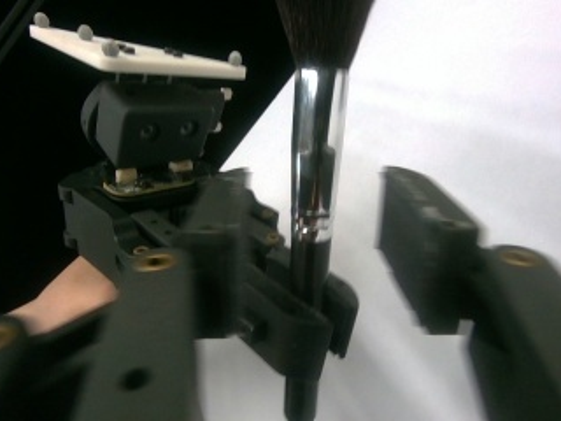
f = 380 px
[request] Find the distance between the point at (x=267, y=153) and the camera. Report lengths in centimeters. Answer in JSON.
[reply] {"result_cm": 41.7}
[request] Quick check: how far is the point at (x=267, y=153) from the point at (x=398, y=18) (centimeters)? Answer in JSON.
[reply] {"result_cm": 18.6}
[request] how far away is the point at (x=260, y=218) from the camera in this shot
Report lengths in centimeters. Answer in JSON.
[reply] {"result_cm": 17.0}
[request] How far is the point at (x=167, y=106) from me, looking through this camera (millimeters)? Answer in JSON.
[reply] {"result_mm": 160}
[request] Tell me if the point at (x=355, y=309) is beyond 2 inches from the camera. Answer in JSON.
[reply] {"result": true}
